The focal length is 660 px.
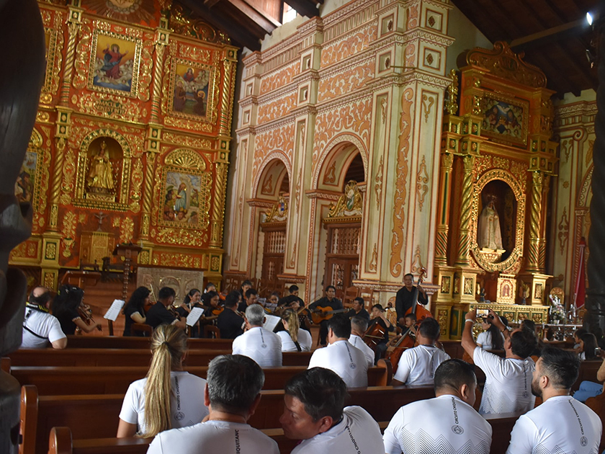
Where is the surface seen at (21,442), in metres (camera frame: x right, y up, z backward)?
(-1.46, -1.13, -3.55)

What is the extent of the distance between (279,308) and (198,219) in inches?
354

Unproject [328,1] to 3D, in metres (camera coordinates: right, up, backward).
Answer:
(0.65, 5.56, -16.17)

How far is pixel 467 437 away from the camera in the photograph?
2996 mm

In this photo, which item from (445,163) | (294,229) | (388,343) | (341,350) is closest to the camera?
(341,350)

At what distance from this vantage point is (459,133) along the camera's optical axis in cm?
1385

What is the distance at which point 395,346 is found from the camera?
320 inches

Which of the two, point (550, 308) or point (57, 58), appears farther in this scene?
point (57, 58)

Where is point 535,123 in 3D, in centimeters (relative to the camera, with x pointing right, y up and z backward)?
(540, 240, -1488)

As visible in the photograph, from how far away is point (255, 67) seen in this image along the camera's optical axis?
19.2m

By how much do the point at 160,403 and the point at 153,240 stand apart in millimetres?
16154

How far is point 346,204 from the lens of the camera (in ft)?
50.8

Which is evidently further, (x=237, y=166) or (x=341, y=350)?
(x=237, y=166)

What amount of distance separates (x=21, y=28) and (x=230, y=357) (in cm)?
184

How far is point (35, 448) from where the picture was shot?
391cm

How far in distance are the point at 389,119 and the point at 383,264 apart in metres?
3.00

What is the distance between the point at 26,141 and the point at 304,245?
1511 cm

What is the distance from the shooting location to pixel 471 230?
14.0 meters

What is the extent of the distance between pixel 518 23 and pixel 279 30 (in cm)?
695

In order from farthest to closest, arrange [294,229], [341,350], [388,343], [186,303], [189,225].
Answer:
[189,225] → [294,229] → [186,303] → [388,343] → [341,350]

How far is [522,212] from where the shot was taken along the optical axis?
1476 centimetres

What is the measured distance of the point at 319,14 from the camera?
1653 centimetres

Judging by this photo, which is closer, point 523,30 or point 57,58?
point 523,30
